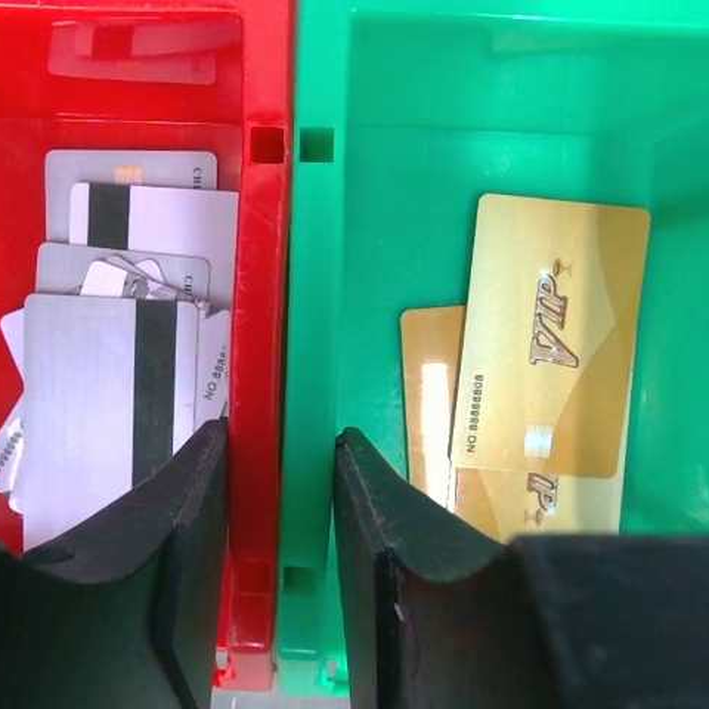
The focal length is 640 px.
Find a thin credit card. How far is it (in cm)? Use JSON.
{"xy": [559, 250], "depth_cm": 19.6}
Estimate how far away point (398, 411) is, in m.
0.205
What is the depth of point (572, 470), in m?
0.198
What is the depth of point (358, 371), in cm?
20.4
